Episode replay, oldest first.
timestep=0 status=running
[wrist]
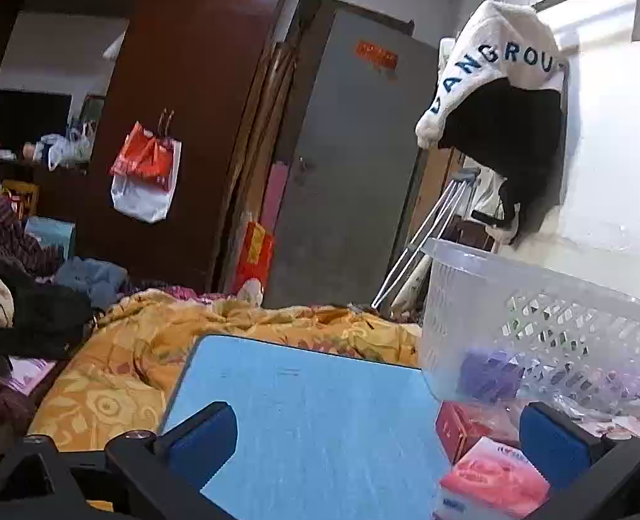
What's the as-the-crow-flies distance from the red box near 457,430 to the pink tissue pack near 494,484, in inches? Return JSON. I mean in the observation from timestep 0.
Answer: {"answer_in": 3.2}
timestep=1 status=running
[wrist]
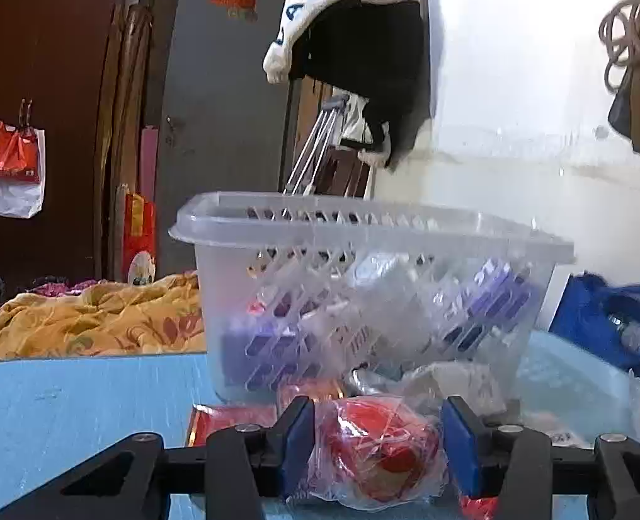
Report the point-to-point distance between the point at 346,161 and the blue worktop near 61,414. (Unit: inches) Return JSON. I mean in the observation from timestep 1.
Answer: {"answer_in": 64.1}
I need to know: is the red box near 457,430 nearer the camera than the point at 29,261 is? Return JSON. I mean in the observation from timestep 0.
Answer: {"answer": true}
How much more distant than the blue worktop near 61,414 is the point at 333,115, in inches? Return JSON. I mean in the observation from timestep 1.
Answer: {"answer_in": 65.1}
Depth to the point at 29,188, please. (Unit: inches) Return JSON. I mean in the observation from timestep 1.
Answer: {"answer_in": 76.0}
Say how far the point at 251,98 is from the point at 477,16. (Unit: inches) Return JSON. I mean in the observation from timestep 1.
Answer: {"answer_in": 67.3}
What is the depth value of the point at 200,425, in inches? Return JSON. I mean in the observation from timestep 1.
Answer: {"answer_in": 9.4}
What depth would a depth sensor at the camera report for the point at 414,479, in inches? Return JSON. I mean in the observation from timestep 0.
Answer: {"answer_in": 9.9}
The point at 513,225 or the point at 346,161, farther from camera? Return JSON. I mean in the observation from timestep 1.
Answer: {"answer": "point at 346,161"}
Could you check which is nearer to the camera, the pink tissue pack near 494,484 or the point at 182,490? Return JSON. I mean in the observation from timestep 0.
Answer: {"answer": "point at 182,490"}
